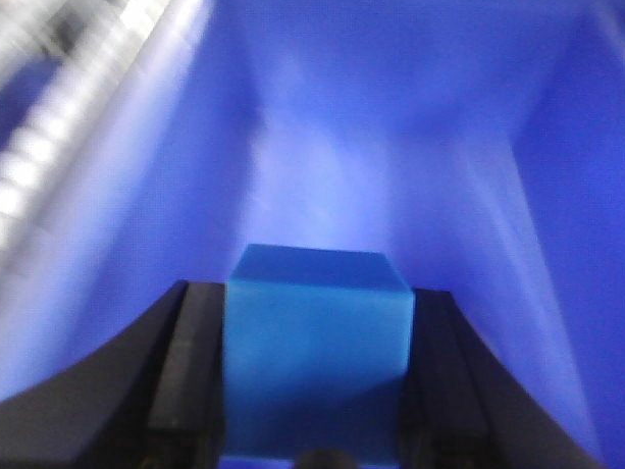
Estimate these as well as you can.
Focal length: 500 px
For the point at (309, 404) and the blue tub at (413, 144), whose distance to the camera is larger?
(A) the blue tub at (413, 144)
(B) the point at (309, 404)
A
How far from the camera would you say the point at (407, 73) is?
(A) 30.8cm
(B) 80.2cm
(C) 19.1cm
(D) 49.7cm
D
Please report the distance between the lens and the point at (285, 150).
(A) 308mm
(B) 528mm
B
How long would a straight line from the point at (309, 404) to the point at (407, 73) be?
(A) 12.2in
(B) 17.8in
B
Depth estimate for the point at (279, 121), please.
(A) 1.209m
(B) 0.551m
B
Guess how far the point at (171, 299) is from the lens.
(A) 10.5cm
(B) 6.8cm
A
